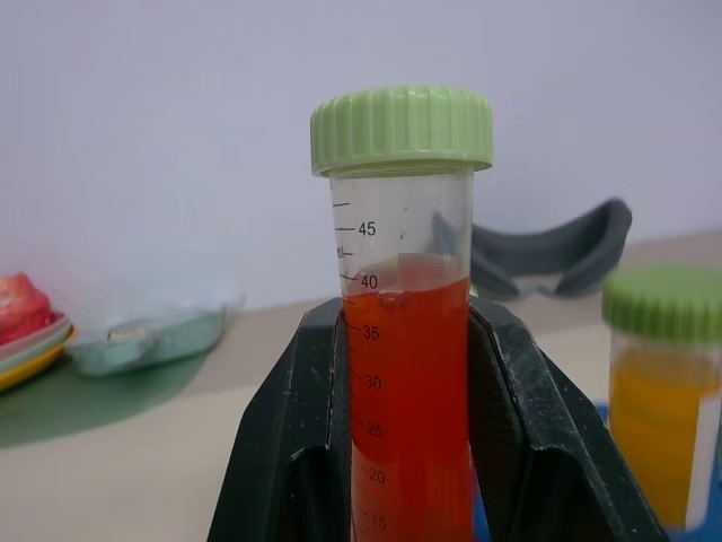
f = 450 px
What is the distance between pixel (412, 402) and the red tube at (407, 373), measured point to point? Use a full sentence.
A string stretched from pixel (412, 402) to the red tube at (407, 373) would measure 6 mm.
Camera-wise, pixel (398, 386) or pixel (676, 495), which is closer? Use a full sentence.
In the comparison between pixel (398, 386) and pixel (676, 495), the closer to the camera is pixel (398, 386).
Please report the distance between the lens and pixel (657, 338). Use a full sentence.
The distance from the camera to pixel (657, 338) is 115 mm.
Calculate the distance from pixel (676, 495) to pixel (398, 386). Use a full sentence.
Measured point to point, pixel (676, 495) and pixel (398, 386) are 107 mm apart.
